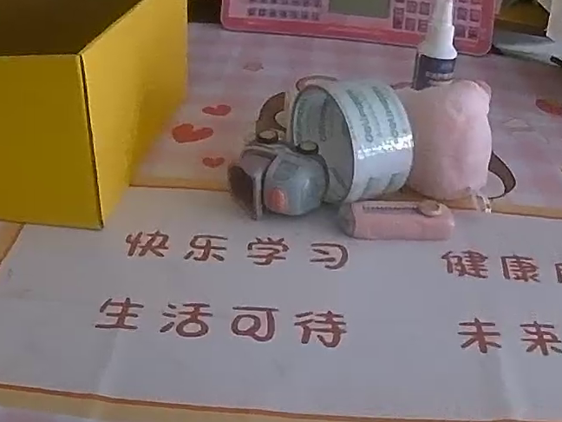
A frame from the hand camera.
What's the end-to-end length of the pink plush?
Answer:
Around 3.1 in long.
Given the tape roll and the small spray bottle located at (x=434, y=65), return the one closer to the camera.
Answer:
That's the tape roll.
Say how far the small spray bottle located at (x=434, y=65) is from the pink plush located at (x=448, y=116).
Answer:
About 4.3 in, straight-line.
